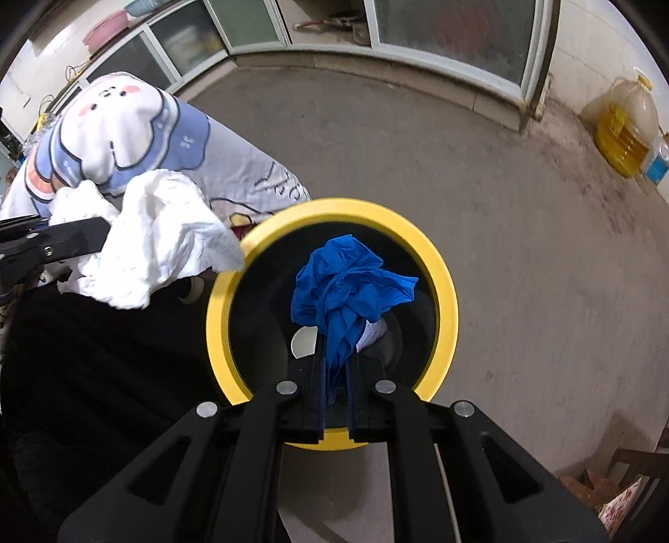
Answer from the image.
Give me the direct distance from the surface at (247,197) to the surface at (442,337). (Unit: cm) Round it. Answer in a sentence.
My estimate is 32 centimeters.

Tell me the distance between the camera and the surface at (247,197). (Unit: cm) Round it. Tell me briefly.
About 36 centimeters from the camera.

How far is the surface at (494,401) from me, looking through this camera? (Unit: cm) Round it. Tell me briefly.
40 centimeters, roughly.

From where the camera is, is the surface at (442,337) the more distant one compared to the surface at (433,241)? (Y/N)
N.

Which has the lower depth value, the surface at (518,153) or the surface at (513,348)? Answer in a sentence.
The surface at (513,348) is in front.

If I'm looking through this camera, how far away is the surface at (345,342)? (Unit: cm) Round it. Answer in a sentence.
The surface at (345,342) sits about 11 centimeters away.

